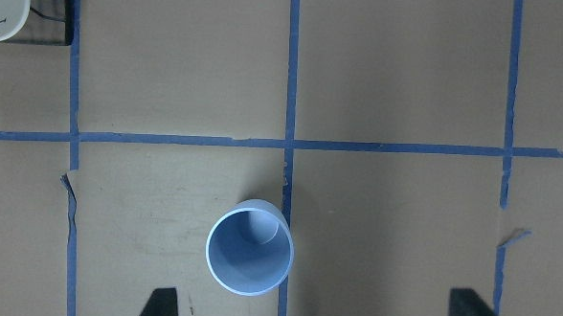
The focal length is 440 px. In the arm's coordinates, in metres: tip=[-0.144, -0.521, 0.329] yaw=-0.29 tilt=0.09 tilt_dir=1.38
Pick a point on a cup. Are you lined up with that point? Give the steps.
Cup: pixel (251, 251)
Spot straight below the gripper: (292, 184)
Gap right in the picture ≈ -0.047 m
Gap up in the picture ≈ -0.071 m
Picture right, in the arm's axes = (cos(yaw), sin(yaw)) = (cos(-0.29), sin(-0.29)) = (0.958, -0.286)
Picture up, in the arm's axes = (-sin(yaw), cos(yaw)) = (0.286, 0.958)
Move = gap right * picture right + gap up * picture up = -0.047 * (0.958, -0.286) + (-0.071) * (0.286, 0.958) = (-0.065, -0.055) m
Target = tip + move = (-0.144, -0.521) + (-0.065, -0.055) = (-0.209, -0.576) m
Distance to move = sqrt((-0.065)^2 + (-0.055)^2) = 0.085 m
Lined up (within 0.02 m)? 0.085 >= 0.02, so no
